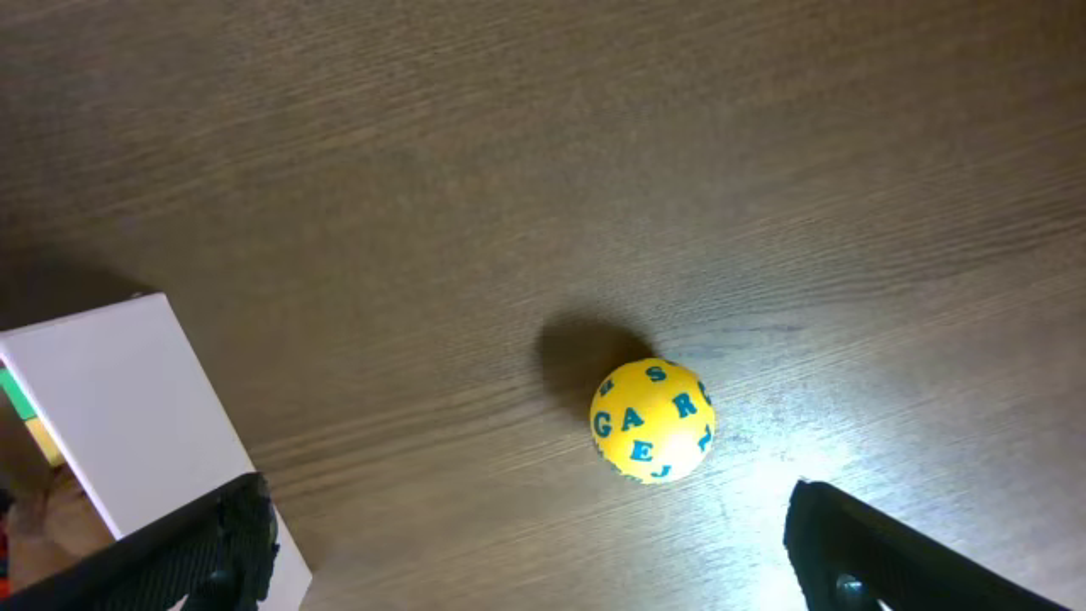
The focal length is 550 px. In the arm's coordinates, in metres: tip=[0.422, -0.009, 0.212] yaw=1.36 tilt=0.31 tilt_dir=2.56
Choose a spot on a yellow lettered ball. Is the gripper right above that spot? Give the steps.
Yellow lettered ball: pixel (654, 421)
Where the gripper would land: (494, 311)
Error right in the image ≈ 0.074 m
Error up in the image ≈ -0.045 m
Image right, in the arm's axes = (cos(yaw), sin(yaw)) = (cos(1.36), sin(1.36)) = (0.209, 0.978)
Image up, in the arm's axes = (-sin(yaw), cos(yaw)) = (-0.978, 0.209)
Move = error right * image right + error up * image up = 0.074 * (0.209, 0.978) + (-0.045) * (-0.978, 0.209) = (0.059, 0.063) m
Target = tip + move = (0.422, -0.009) + (0.059, 0.063) = (0.481, 0.054) m
Length of the move = sqrt(0.059^2 + 0.063^2) = 0.086 m
Lined up (within 0.02 m)? 0.086 >= 0.02, so no
